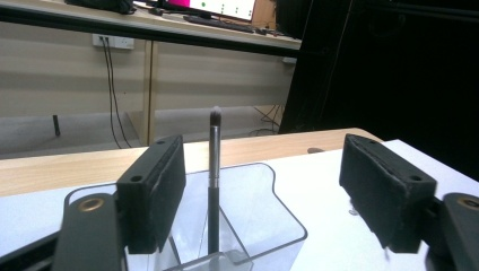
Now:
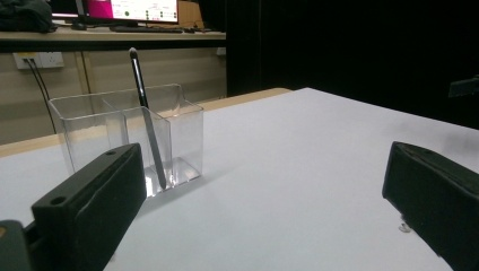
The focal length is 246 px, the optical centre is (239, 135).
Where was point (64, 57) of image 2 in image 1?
[136, 40]
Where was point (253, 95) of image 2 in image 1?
[329, 135]
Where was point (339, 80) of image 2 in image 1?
[423, 123]
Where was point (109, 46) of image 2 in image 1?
[179, 39]
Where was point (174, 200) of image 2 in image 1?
out of view
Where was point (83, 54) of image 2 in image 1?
[153, 41]
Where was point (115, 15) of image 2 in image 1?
[192, 4]
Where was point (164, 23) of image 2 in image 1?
[237, 19]
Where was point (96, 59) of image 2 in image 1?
[164, 46]
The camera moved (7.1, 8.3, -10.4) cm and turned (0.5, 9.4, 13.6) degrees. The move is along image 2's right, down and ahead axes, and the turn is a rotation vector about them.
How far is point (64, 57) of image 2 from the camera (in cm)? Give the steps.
Match in image 1: (136, 40)
Lens distortion: small
With the camera's turn undone = (136, 40) rotated by (-0.5, -9.4, -13.6) degrees = (63, 68)
Disparity in y = 68 - 57 = 11 px
Pixels from centre = 68 - 135 = -67 px
Depth = (focal length * move down - pixels from centre * move ahead) / disparity = (246 * 8.3 - (-67) * (-10.4)) / 11 = (2041.8 - 696.8) / 11 = 1345 / 11 = 122.3 cm
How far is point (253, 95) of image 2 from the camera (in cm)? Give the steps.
Match in image 1: (329, 135)
Lens distortion: small
With the camera's turn undone = (329, 135) rotated by (-0.5, -9.4, -13.6) degrees = (284, 121)
Disparity in x = 284 - 253 = 31 px
Pixels from centre = 284 - 239 = 45 px
Depth = (focal length * move right - pixels from centre * move ahead) / disparity = (246 * 7.1 - 45 * (-10.4)) / 31 = (1746.6 - (-468)) / 31 = 2214.6 / 31 = 71.4 cm
